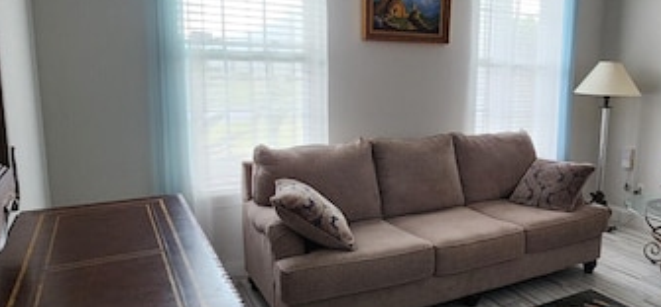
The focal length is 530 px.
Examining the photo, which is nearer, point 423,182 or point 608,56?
point 423,182

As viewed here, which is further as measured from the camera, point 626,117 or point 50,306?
point 626,117

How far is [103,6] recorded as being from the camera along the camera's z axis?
2.95 metres

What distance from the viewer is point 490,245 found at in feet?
9.07

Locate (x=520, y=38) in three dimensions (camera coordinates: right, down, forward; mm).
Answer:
(1492, -902, 3894)

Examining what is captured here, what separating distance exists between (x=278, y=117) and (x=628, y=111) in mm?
2895

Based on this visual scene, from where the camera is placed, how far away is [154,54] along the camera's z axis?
3047mm

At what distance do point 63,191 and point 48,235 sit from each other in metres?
1.41

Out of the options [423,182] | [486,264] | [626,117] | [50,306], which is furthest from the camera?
[626,117]

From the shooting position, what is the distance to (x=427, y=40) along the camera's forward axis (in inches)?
142

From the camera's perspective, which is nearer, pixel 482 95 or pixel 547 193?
pixel 547 193

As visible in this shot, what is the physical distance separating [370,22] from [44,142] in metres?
1.89

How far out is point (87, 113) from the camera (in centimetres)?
301

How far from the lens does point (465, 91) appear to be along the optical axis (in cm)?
380

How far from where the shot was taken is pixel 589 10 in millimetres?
4111

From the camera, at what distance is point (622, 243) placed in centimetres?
375

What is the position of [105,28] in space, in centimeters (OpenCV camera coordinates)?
(-110, -64, 298)

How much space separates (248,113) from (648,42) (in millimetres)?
3118

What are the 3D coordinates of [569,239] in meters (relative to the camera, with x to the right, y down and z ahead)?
(1.47, 0.53, 3.01)

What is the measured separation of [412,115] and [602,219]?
4.83 feet

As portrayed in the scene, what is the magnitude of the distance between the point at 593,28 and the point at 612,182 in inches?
53.3

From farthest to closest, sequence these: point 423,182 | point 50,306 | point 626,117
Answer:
point 626,117
point 423,182
point 50,306

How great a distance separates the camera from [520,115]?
4.01 m
